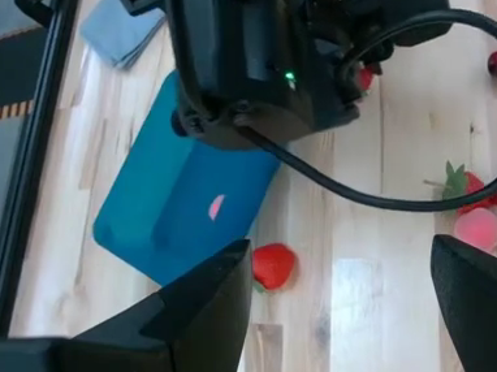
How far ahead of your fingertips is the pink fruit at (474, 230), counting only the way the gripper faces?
184 millimetres.
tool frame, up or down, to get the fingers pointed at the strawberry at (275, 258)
Down.
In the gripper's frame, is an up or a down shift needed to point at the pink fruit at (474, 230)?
Down.
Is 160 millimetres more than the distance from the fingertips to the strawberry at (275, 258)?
Nope.
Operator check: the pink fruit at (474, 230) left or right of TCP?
Right.
